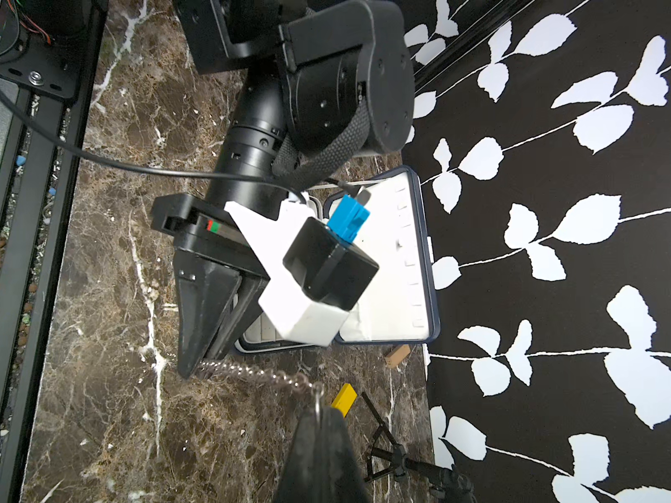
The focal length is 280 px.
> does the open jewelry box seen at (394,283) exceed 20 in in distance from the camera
no
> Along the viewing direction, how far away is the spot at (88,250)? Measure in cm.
approx. 32.2 cm
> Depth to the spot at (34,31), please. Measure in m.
approx. 0.324 m
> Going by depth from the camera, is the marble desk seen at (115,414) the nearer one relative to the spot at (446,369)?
yes
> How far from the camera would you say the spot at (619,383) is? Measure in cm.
approx. 47.7 cm
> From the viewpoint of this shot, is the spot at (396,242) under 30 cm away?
no
